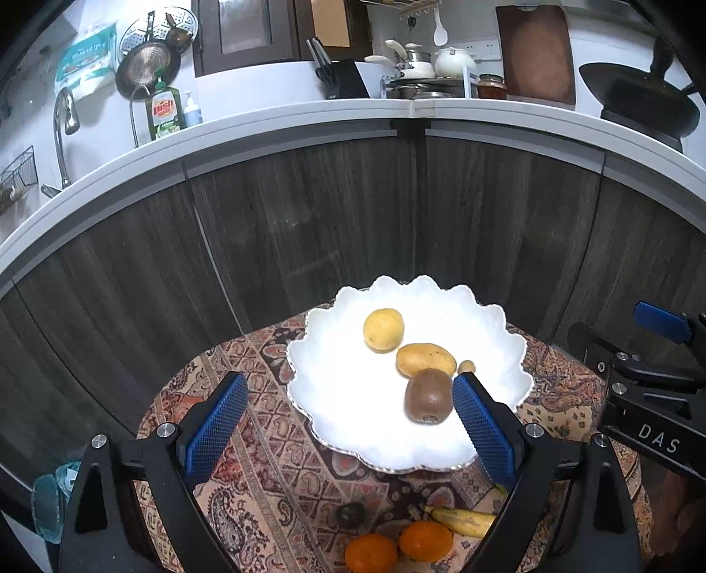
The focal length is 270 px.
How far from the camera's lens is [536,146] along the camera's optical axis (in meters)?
0.282

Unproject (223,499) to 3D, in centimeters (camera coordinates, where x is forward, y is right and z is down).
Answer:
(21.2, -13.8, 22.0)

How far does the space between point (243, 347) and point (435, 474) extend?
331 millimetres

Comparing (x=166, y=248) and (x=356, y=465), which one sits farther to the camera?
(x=166, y=248)

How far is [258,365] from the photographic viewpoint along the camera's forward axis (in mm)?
376

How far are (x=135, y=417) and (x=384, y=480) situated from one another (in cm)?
56.9

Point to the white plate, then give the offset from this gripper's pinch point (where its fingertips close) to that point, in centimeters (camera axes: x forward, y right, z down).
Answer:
(339,388), offset (19.2, -1.2, 7.6)

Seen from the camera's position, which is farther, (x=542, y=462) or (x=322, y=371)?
(x=322, y=371)

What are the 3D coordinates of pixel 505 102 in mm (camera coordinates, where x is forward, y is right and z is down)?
(274, 230, -290)

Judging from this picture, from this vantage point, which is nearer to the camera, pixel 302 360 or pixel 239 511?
pixel 239 511

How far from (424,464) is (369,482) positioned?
72mm

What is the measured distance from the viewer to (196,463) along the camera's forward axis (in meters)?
0.060

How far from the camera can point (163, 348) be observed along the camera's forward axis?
1.382 feet

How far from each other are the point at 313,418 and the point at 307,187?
36.5 cm

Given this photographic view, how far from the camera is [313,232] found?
48.8 centimetres

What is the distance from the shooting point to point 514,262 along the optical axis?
41.1cm

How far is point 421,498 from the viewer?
211mm

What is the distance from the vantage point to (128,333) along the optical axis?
36.4cm
